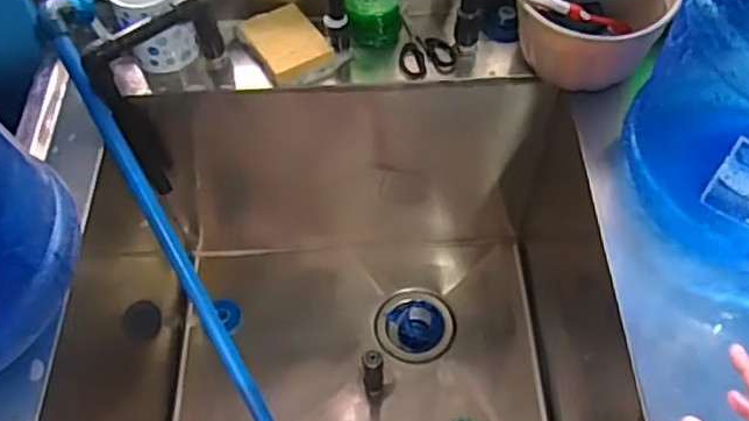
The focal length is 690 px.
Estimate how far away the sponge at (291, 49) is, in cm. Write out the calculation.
Edges: (258, 14), (306, 77)
Physical size ≈ 9.3 cm
Size in the image = √((306 − 258)² + (77 − 14)²) = 79 px
Distance = focal length × physical size / size in the image = 690 × 9.3 / 79 = 81.2 cm
